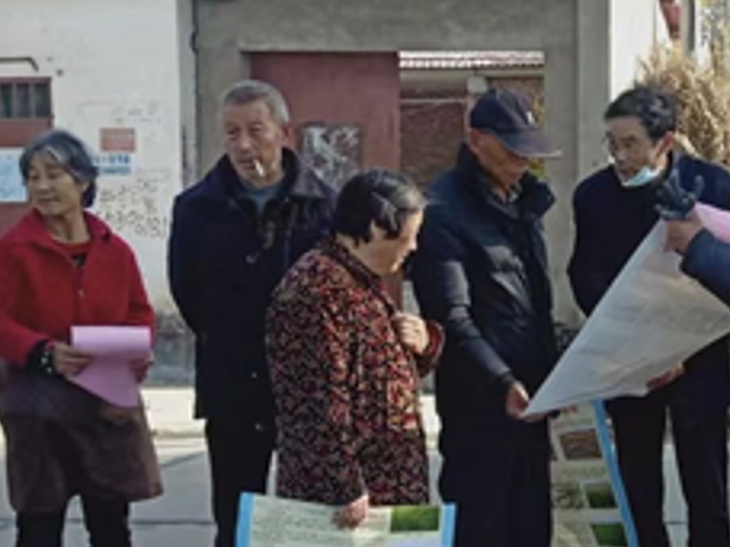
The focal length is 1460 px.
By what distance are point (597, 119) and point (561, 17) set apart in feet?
2.86

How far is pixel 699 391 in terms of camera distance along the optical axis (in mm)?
4546

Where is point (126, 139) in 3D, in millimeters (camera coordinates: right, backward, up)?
(-1866, -12150, 1078)

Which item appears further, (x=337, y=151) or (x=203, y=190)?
(x=337, y=151)

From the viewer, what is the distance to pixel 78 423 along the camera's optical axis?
4711 mm

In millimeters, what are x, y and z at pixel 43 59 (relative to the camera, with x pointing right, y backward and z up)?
(-2540, -12340, 1729)

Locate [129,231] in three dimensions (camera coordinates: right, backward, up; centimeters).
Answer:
(-183, -1209, 33)

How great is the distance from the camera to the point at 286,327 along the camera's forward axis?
3.68 metres

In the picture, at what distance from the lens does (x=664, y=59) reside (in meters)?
12.2

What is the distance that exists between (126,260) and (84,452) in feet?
2.02

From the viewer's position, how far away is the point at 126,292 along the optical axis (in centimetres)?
482

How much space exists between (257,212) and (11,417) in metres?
0.99

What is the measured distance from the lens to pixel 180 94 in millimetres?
12008

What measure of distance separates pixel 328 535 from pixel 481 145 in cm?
131

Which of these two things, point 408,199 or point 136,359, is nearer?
point 408,199

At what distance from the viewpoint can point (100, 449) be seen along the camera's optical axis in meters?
4.74

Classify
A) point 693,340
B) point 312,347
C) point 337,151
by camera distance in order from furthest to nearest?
point 337,151 → point 693,340 → point 312,347

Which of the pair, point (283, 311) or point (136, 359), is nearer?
point (283, 311)

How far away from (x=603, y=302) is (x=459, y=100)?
39.4 feet

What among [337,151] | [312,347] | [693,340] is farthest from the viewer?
[337,151]

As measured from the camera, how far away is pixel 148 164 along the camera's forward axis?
39.7 feet

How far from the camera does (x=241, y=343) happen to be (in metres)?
4.56

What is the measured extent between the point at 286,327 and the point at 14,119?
925 cm
